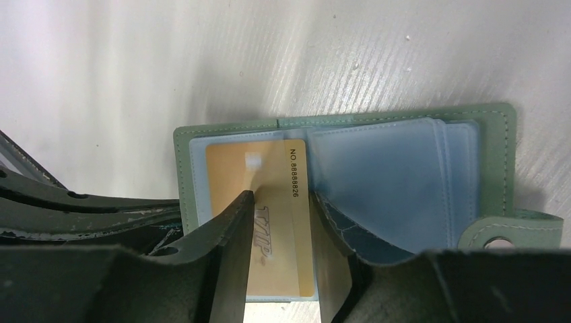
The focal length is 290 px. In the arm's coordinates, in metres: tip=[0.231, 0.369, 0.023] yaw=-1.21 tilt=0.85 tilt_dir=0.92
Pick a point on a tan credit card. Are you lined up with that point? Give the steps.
Tan credit card: at (262, 166)
Where the gripper would land, going straight down: (280, 195)
Gap right in the picture ≈ -0.007 m
Gap up in the picture ≈ 0.015 m
Picture right, in the arm's axes = (cos(yaw), sin(yaw)) = (cos(-1.21), sin(-1.21)) = (0.353, -0.936)
Picture up, in the arm's axes = (-sin(yaw), cos(yaw)) = (0.936, 0.353)
Move = gap right × picture right + gap up × picture up = -0.007 × (0.353, -0.936) + 0.015 × (0.936, 0.353) = (0.012, 0.012) m
New position = tip + move = (0.231, 0.369) + (0.012, 0.012) = (0.243, 0.381) m
Distance to move = √(0.012² + 0.012²) = 0.017 m
Lined up (within 0.02 m)? 0.017 < 0.02, so yes
